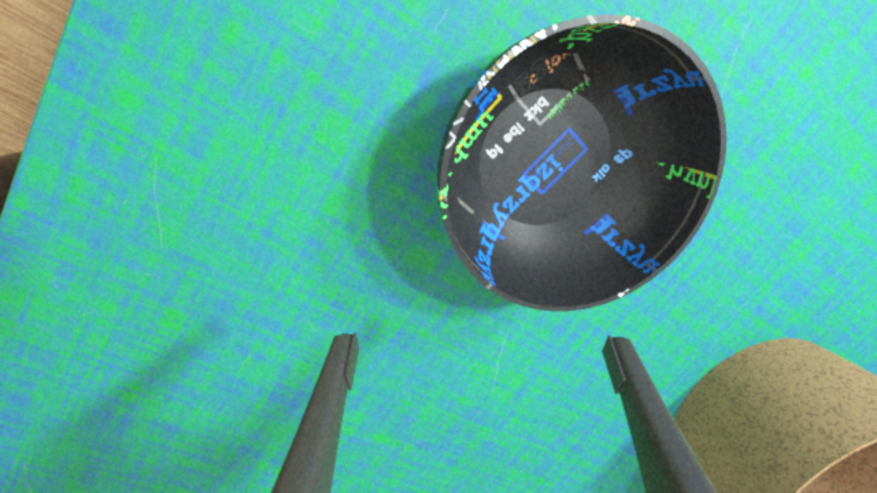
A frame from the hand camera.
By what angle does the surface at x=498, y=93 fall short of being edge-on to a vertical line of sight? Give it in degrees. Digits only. 48
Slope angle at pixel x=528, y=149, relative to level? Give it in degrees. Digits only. 0
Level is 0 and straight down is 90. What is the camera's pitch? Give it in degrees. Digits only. 66
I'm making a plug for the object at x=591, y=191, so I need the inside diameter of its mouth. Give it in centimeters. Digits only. 12.5
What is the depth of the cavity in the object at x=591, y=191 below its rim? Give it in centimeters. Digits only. 4.9
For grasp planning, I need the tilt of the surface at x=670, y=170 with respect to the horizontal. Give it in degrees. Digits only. 67
